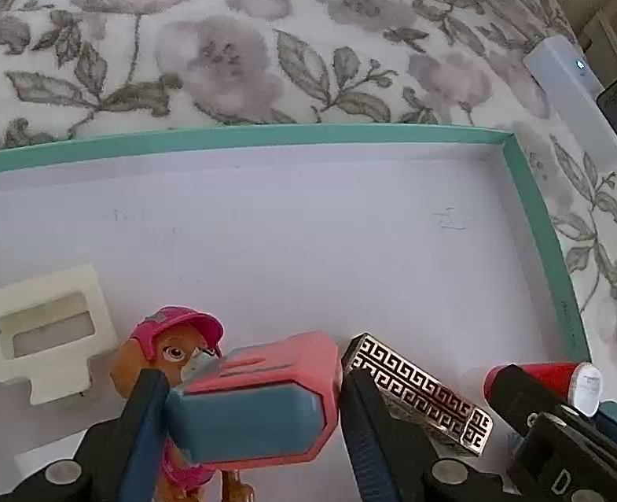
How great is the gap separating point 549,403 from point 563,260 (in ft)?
0.407

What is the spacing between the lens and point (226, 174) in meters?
0.225

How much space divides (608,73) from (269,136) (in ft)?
1.504

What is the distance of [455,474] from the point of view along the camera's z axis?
0.075m

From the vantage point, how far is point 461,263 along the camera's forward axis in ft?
0.822

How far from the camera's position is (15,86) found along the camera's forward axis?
0.211m

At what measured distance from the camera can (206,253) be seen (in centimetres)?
20.9

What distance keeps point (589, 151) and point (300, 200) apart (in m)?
0.255

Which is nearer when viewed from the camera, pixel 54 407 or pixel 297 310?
pixel 54 407

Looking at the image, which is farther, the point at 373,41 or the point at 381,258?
the point at 373,41

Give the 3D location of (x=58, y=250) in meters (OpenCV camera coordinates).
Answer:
(-0.107, 0.000, 0.189)

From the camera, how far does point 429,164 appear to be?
266 mm

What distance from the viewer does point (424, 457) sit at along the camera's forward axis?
0.082 meters

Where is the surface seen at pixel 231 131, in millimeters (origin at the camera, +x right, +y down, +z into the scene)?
(-33, -52, 204)

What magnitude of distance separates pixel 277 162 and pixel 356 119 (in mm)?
64

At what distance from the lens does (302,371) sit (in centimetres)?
10.3

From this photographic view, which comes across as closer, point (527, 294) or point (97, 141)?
point (97, 141)

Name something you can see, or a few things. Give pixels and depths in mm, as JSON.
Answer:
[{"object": "gold-patterned bar", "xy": [419, 395], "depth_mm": 199}, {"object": "toy dog", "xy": [175, 348], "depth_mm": 157}]
